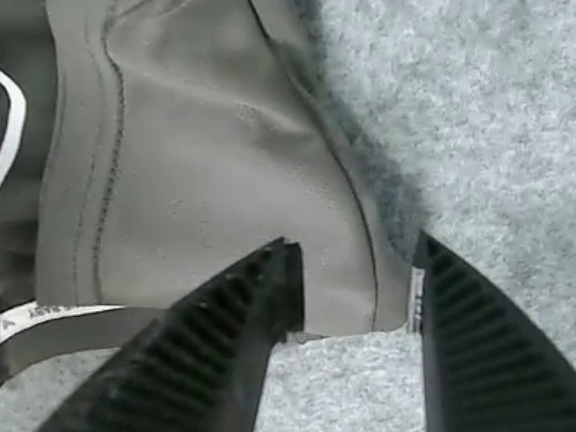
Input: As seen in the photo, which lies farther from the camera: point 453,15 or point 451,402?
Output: My answer is point 453,15.
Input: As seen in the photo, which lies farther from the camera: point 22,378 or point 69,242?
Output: My answer is point 22,378.
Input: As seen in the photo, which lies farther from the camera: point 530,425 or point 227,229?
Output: My answer is point 227,229.
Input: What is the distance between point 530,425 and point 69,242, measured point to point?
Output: Around 6.2 inches.
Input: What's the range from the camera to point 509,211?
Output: Roughly 7.8 inches from the viewpoint.
